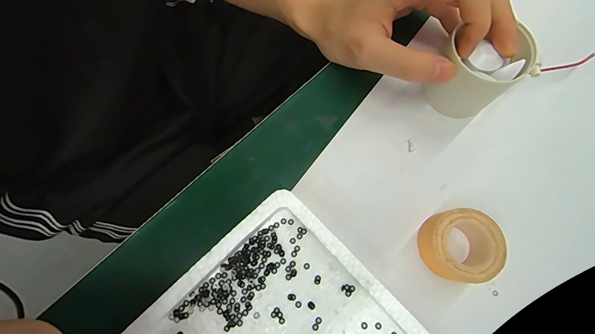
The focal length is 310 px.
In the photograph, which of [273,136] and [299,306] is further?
[273,136]

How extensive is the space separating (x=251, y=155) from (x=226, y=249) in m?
0.076

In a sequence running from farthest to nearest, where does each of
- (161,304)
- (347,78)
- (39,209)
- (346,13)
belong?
(39,209) → (347,78) → (346,13) → (161,304)

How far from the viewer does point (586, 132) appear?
339 millimetres

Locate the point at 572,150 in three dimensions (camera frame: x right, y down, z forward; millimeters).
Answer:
(319, -19, 358)

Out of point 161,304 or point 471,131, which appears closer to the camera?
point 161,304

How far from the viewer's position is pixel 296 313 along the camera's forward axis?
7.33 inches

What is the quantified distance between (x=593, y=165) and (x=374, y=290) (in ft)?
1.136

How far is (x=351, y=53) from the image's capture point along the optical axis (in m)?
0.222

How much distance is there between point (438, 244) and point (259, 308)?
11.7 centimetres

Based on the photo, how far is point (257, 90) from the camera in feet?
1.342

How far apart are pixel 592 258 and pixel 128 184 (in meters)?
0.593

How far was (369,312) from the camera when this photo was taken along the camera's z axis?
0.613 feet

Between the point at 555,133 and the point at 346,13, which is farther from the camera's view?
the point at 555,133

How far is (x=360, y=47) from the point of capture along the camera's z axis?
216 millimetres

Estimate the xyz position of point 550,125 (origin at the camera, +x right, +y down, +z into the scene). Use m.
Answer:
(0.296, -0.048, 0.360)

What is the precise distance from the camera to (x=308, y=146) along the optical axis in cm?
23.8

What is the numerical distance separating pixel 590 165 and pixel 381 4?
334 millimetres

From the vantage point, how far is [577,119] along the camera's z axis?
1.114ft

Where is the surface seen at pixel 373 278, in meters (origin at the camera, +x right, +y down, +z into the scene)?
(0.045, 0.066, 0.182)

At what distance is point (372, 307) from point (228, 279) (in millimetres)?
91

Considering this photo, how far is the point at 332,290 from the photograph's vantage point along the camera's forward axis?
19.1 cm

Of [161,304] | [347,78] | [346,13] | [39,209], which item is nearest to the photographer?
[161,304]
